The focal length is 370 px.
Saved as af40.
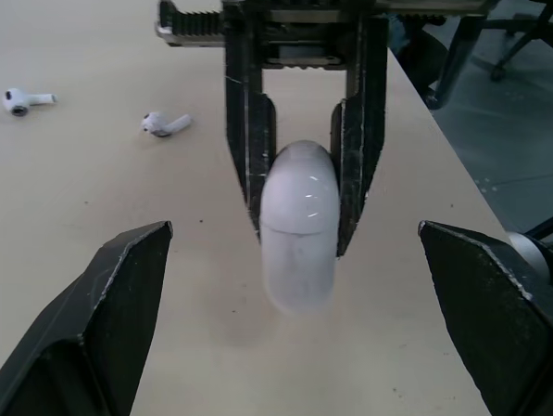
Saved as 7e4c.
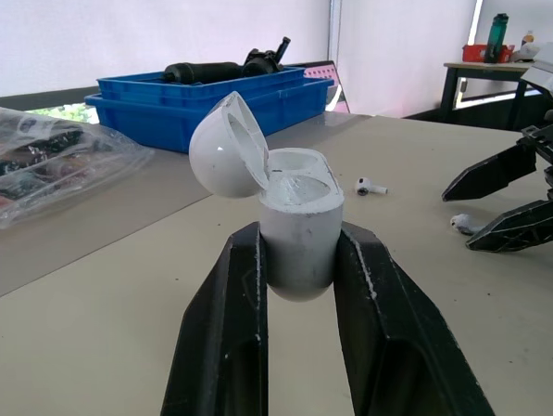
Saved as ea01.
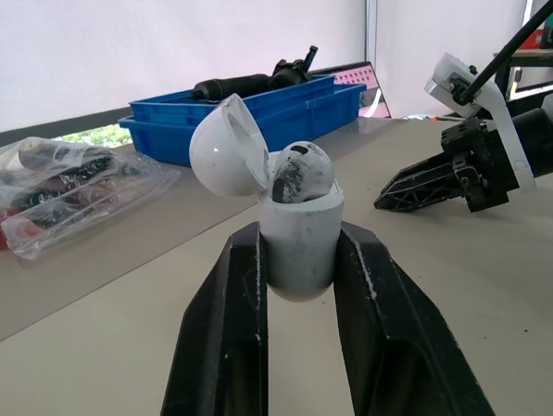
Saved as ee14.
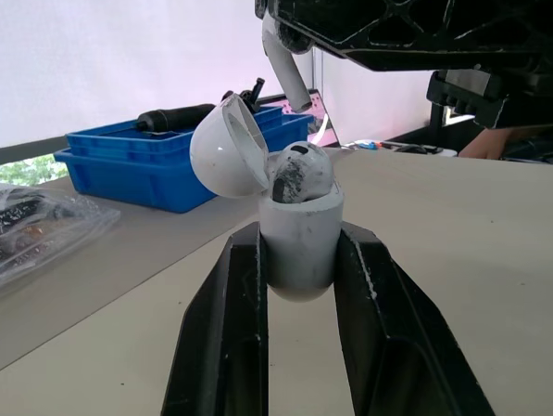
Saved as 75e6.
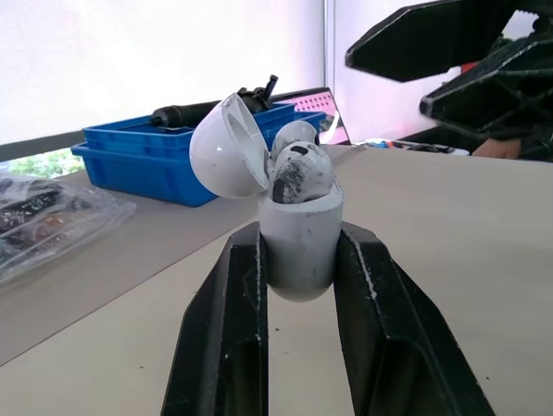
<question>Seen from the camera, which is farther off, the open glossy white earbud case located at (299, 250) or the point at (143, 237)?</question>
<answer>the point at (143, 237)</answer>
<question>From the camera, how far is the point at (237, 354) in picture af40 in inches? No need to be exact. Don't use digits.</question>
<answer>six inches</answer>
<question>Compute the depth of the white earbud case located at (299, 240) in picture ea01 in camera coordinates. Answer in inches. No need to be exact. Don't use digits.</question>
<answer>three inches</answer>
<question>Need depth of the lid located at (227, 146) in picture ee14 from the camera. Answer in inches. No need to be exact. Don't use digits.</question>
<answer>three inches</answer>
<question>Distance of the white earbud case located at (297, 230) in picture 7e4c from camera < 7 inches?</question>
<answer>yes</answer>
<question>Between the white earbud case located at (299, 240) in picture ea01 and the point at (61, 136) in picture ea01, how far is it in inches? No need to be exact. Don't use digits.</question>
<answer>twenty-nine inches</answer>
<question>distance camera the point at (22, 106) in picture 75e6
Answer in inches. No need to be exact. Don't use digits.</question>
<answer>twenty-five inches</answer>
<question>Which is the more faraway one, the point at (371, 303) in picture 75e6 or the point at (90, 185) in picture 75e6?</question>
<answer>the point at (90, 185) in picture 75e6</answer>
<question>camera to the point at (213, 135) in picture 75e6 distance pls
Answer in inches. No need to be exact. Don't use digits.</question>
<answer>three inches</answer>
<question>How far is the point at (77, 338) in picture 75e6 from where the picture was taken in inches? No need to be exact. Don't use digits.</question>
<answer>nine inches</answer>
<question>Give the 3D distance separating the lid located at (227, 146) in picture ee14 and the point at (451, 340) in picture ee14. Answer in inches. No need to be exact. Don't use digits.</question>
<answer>two inches</answer>
